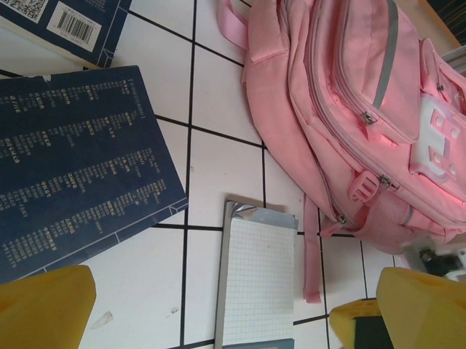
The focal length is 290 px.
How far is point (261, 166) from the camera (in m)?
0.338
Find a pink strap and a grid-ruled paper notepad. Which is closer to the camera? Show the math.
Pink strap: pixel (231, 23), depth ≈ 33.6 cm
Grid-ruled paper notepad: pixel (255, 307), depth ≈ 28.6 cm
Comparison: 28.6 < 33.6
Closer: grid-ruled paper notepad
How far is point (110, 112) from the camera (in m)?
0.223
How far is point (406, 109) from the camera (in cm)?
34.1
